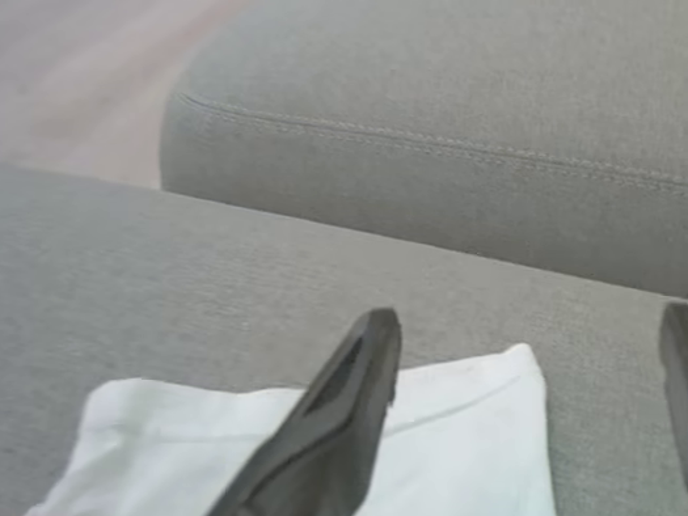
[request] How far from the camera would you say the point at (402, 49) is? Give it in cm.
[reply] 43.8
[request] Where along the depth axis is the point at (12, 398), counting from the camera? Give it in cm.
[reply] 24.3
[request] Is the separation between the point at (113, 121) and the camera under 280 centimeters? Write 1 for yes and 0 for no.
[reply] 1
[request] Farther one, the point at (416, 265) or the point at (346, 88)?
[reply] point at (346, 88)
